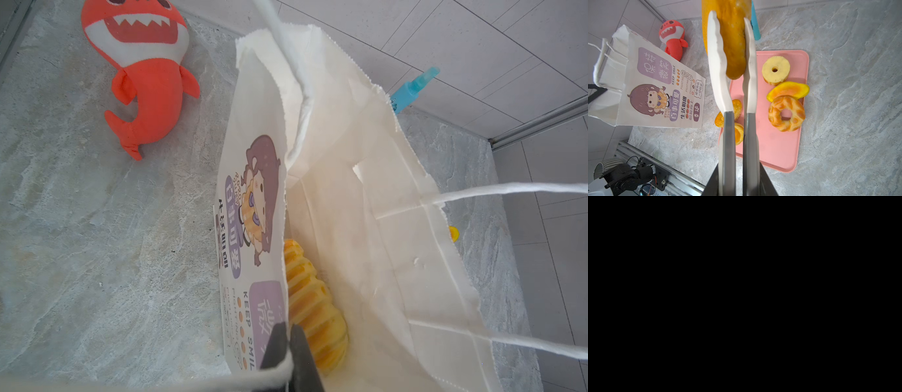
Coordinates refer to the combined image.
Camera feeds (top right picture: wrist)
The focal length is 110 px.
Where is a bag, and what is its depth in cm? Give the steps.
Location: (656, 85)
Edge pixels: (643, 126), (654, 45)
Size in the image = sqrt((654 - 643)^2 + (126 - 45)^2) = 82 px
Real size ≈ 21.3 cm
Depth = focal length * real size / size in the image = 110 * 21.3 / 82 = 28.6 cm
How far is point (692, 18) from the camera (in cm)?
62.8
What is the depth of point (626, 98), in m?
0.24
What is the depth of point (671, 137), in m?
0.51
